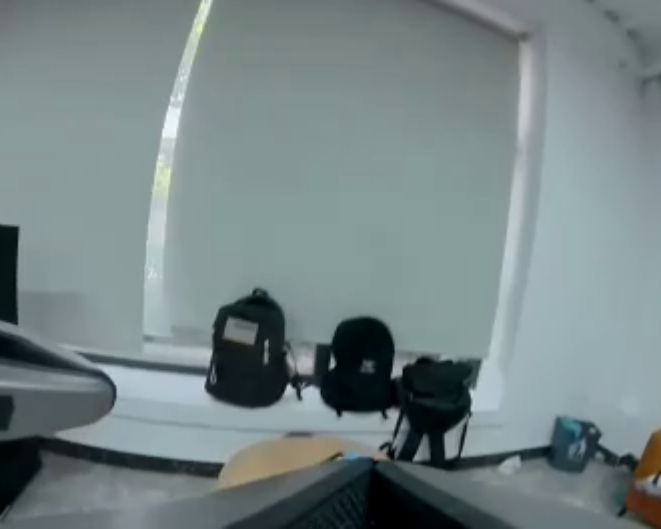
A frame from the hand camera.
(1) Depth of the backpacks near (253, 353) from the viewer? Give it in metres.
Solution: 1.2
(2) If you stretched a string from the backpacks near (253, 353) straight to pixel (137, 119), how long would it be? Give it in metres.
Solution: 1.3
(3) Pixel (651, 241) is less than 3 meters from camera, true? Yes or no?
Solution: Yes.
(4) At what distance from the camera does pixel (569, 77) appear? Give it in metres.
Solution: 1.4
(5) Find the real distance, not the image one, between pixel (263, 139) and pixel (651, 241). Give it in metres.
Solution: 2.4
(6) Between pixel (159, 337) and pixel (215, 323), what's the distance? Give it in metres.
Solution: 0.4
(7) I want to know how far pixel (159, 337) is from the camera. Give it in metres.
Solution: 1.4
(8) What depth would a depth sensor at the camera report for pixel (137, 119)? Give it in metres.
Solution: 1.3
